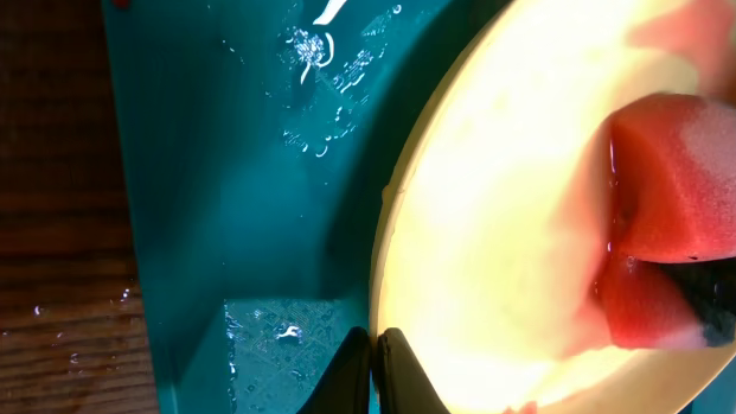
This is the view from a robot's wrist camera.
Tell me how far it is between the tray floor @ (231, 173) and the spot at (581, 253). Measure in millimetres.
116 millimetres.

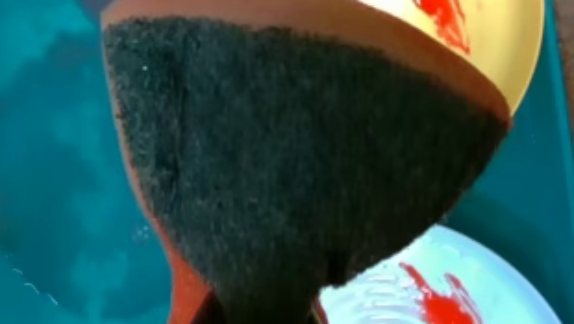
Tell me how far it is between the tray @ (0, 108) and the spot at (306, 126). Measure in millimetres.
357 millimetres.

